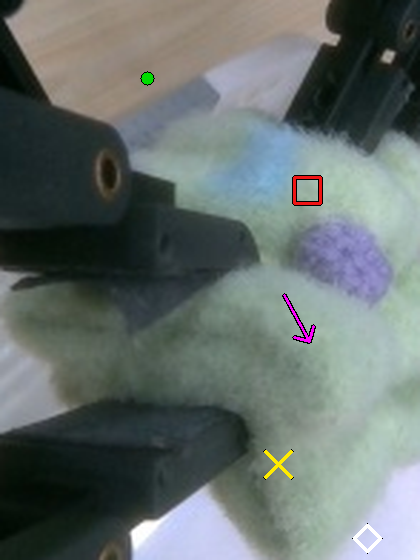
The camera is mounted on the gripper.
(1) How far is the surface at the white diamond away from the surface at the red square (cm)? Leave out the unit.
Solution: 21.3
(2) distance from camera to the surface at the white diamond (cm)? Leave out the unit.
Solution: 27.3
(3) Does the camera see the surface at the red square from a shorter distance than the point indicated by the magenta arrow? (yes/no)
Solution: no
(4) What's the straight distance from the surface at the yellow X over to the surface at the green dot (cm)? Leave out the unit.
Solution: 25.6
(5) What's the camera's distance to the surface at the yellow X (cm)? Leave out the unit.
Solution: 8.7
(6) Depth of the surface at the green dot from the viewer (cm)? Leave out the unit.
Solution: 30.7
